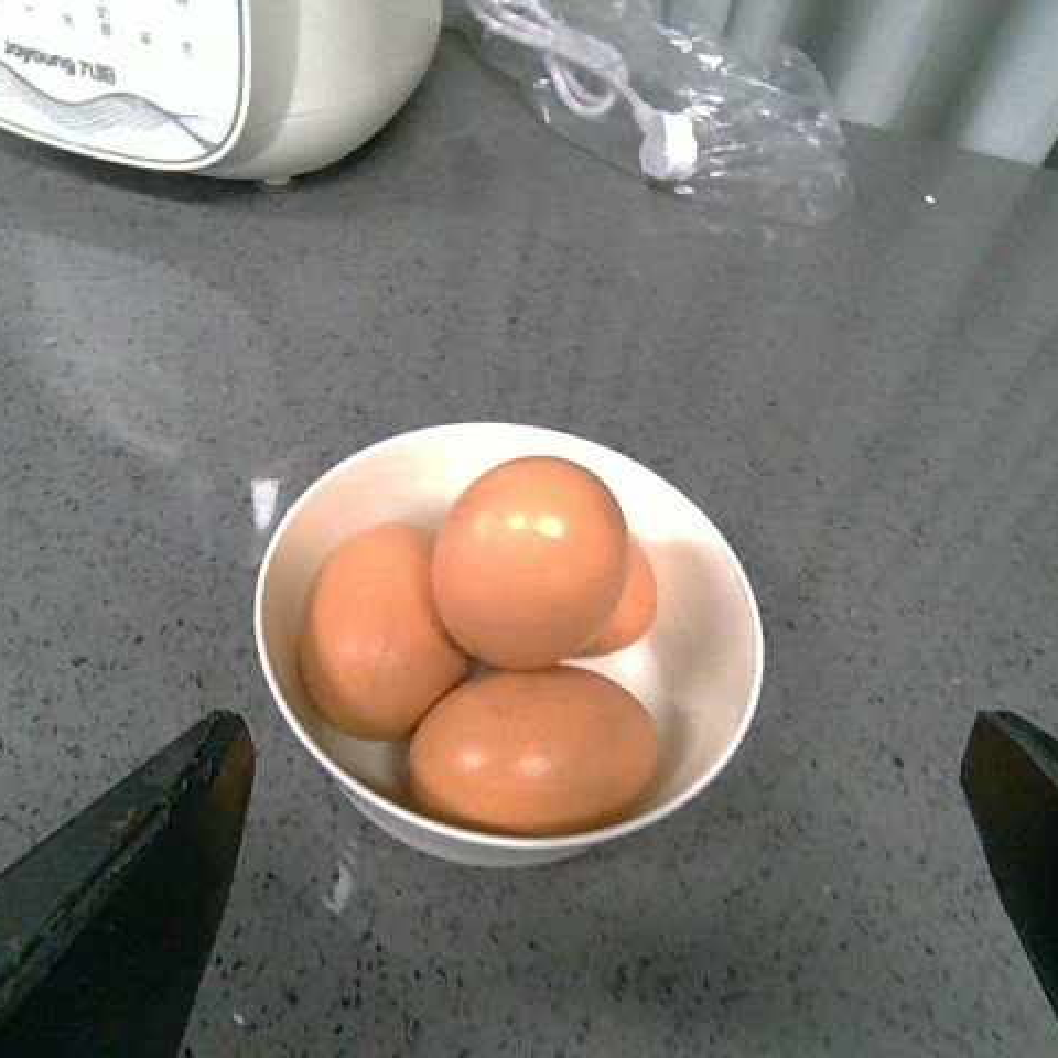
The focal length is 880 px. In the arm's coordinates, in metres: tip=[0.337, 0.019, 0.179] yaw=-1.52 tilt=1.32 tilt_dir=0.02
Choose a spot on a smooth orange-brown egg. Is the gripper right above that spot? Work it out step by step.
Smooth orange-brown egg: pixel (532, 538)
Where the gripper would land: (481, 1048)
Offset right in the picture ≈ 0.000 m
Offset up in the picture ≈ 0.069 m
Picture right, in the arm's axes = (cos(yaw), sin(yaw)) = (cos(-1.52), sin(-1.52)) = (0.051, -0.999)
Picture up, in the arm's axes = (-sin(yaw), cos(yaw)) = (0.999, 0.051)
Move = offset right × picture right + offset up × picture up = 0.000 × (0.051, -0.999) + 0.069 × (0.999, 0.051) = (0.069, 0.004) m
Goal = tip + move = (0.337, 0.019) + (0.069, 0.004) = (0.406, 0.023) m
Length of the move = √(0.069² + 0.004²) = 0.069 m
Lined up (within 0.02 m)? 0.069 ≥ 0.02, so no
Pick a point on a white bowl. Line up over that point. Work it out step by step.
White bowl: pixel (695, 671)
Where the gripper would land: (481, 1048)
Offset right in the picture ≈ 0.050 m
Offset up in the picture ≈ 0.083 m
Picture right, in the arm's axes = (cos(yaw), sin(yaw)) = (cos(-1.52), sin(-1.52)) = (0.051, -0.999)
Picture up, in the arm's axes = (-sin(yaw), cos(yaw)) = (0.999, 0.051)
Move = offset right × picture right + offset up × picture up = 0.050 × (0.051, -0.999) + 0.083 × (0.999, 0.051) = (0.085, -0.046) m
Goal = tip + move = (0.337, 0.019) + (0.085, -0.046) = (0.422, -0.027) m
Length of the move = √(0.085² + (-0.046)²) = 0.097 m
Lined up to begin with (within 0.02 m)? 0.097 ≥ 0.02, so no
